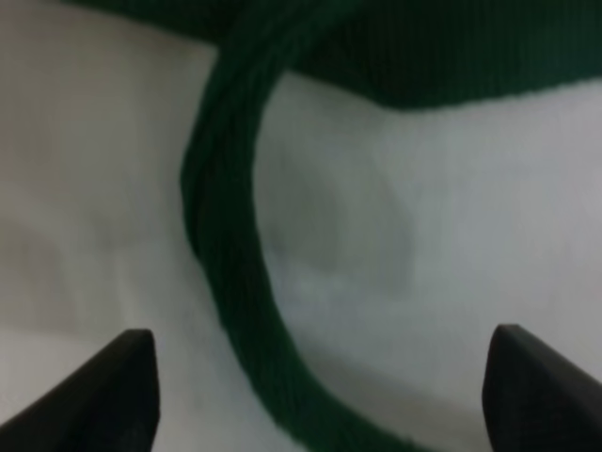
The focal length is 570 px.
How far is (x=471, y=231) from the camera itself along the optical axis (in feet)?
0.606

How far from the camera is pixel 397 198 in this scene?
180 millimetres

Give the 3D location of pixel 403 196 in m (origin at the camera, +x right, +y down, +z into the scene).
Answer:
(0.031, -0.011, 0.180)

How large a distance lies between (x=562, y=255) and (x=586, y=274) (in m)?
0.011

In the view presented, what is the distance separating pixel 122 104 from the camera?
16.8 cm

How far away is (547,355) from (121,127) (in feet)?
0.425

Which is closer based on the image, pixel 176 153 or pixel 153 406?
pixel 153 406

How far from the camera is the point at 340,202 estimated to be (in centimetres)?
18.0

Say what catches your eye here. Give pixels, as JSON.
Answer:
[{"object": "green strap", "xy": [227, 245]}]

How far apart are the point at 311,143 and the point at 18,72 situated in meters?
0.087

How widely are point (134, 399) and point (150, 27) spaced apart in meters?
0.104

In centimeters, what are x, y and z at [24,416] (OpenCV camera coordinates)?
(-4.3, 2.8, 8.7)

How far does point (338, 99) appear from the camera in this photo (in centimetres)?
16.9

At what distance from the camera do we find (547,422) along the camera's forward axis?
0.317 ft

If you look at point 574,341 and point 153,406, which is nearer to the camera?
point 153,406

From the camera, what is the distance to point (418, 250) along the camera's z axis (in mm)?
186

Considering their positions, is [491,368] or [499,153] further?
[499,153]

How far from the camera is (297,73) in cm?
16.6
